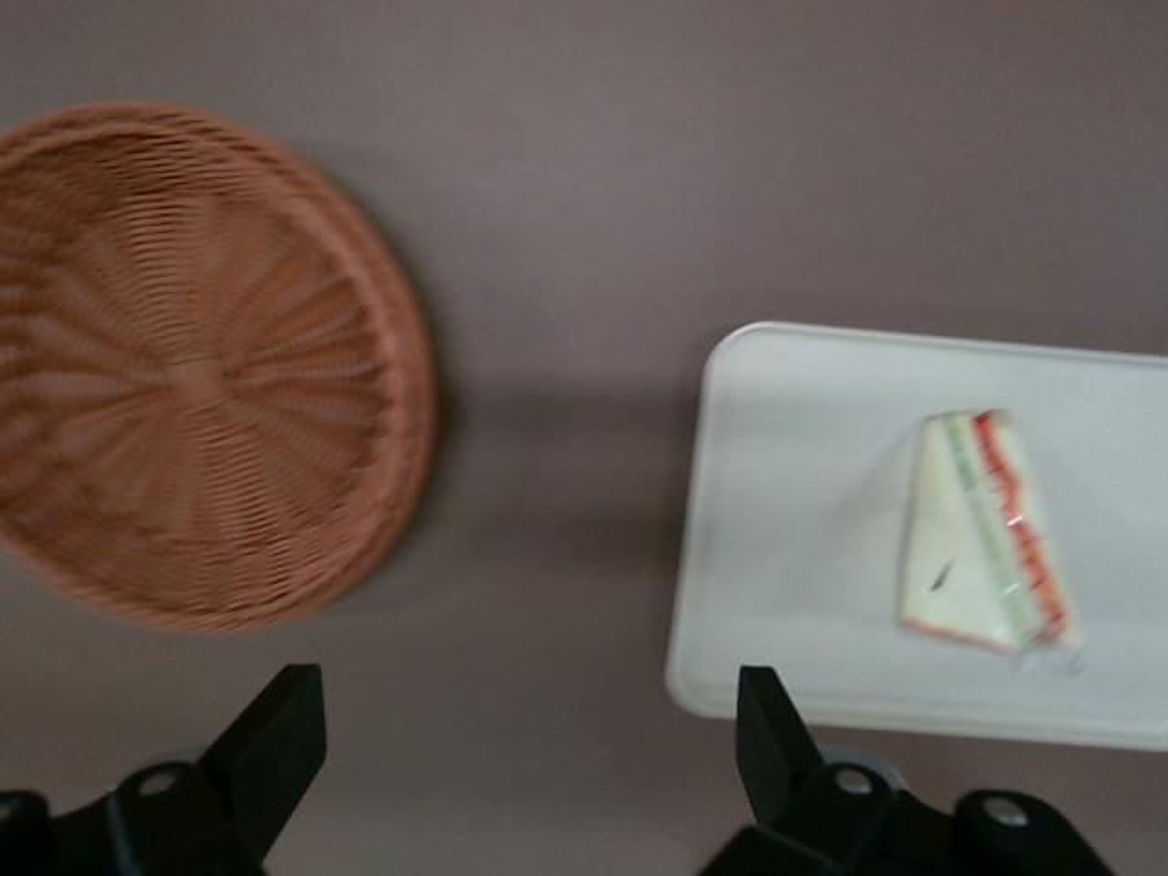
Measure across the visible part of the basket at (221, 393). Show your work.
Actual size ≈ 28.3 cm
Edge pixels: (218, 121), (218, 630)
Size in the image = 630 - 121 = 509 px
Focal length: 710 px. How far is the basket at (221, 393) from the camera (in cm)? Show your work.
Distance from the camera = focal length · actual size / size in the image = 710 · 28.3 / 509 = 39.5 cm
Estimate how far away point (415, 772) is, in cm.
50.6
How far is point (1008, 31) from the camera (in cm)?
39.2
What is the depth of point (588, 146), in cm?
40.7
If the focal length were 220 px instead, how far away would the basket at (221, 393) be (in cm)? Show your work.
Distance from the camera = focal length · actual size / size in the image = 220 · 28.3 / 509 = 12.2 cm
